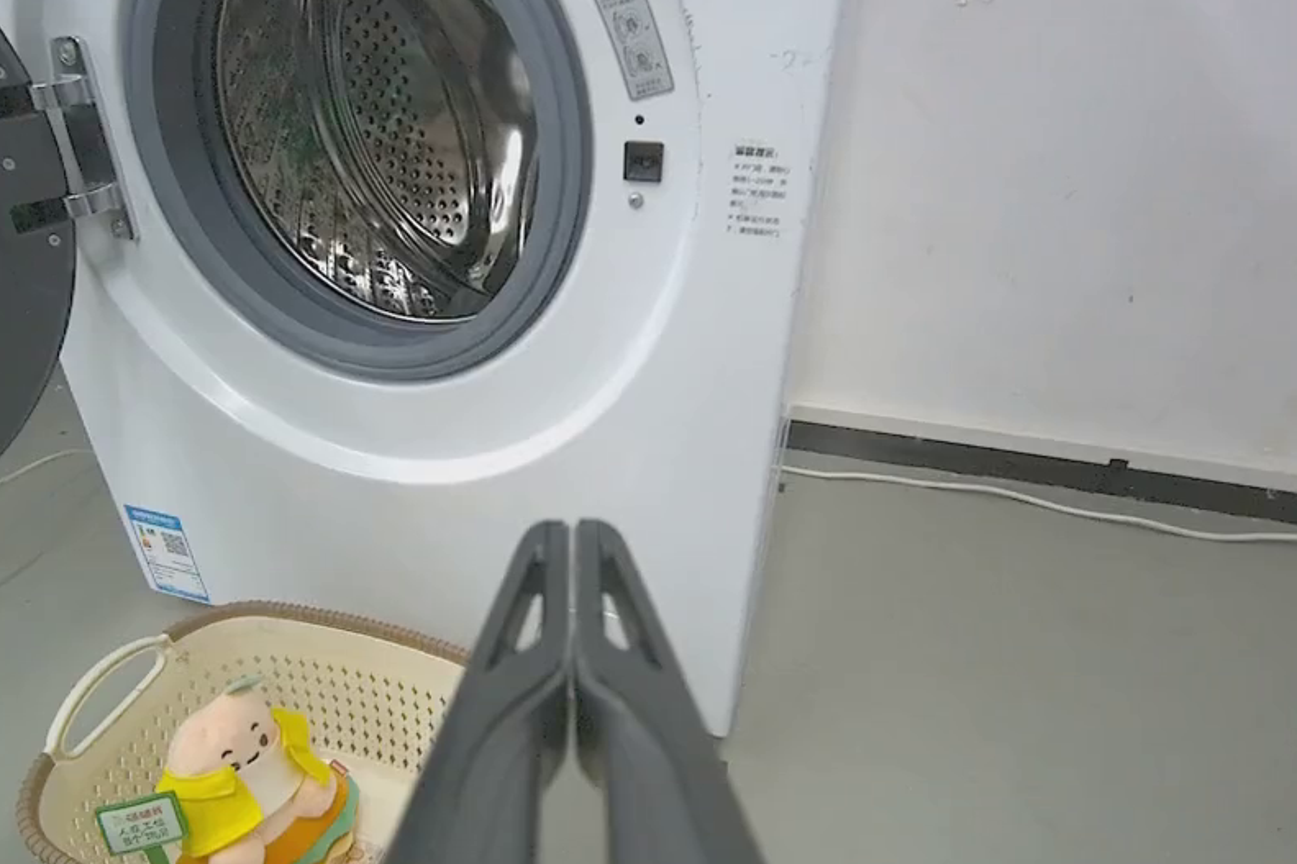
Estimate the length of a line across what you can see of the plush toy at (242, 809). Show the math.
True span ≈ 13.6 cm
Endpoints: (166, 761), (327, 863)
Apparent span = √((327 − 166)² + (863 − 761)²) = 191 px
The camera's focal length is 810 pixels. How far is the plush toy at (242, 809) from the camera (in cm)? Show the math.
Distance = focal length × true span ÷ apparent span = 810 × 13.6 ÷ 191 = 57.7 cm
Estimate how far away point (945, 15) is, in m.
0.80
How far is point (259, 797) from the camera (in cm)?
54.2
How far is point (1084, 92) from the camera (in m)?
0.79
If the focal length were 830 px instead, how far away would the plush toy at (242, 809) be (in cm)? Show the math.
Distance = focal length × true span ÷ apparent span = 830 × 13.6 ÷ 191 = 59.1 cm
